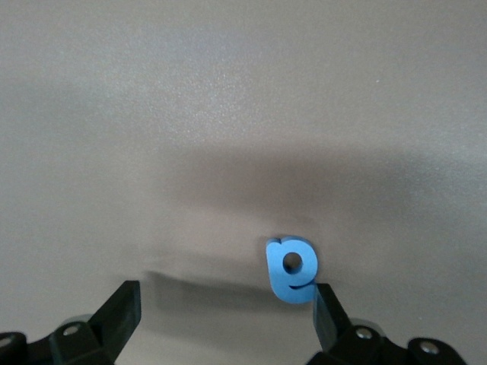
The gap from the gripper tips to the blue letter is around 4.0 cm.
